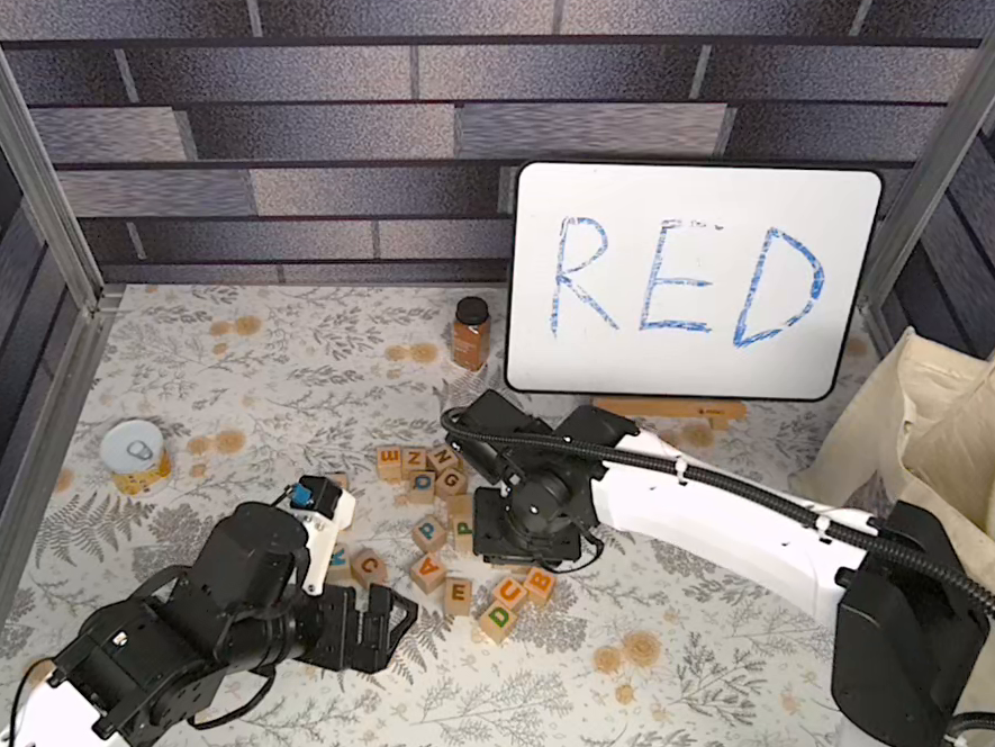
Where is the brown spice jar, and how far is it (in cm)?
(471, 329), 108.1 cm
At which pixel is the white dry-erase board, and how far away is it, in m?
(625, 279), 0.980 m
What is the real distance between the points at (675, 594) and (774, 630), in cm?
11.0
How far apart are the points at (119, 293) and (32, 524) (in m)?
0.378
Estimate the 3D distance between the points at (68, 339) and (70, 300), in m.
0.059
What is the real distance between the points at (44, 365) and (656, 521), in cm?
93.5
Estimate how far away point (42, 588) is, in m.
0.935
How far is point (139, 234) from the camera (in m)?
1.202
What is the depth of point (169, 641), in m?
0.523
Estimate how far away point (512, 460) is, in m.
0.664
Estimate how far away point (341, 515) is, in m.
0.688
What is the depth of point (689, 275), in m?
0.971
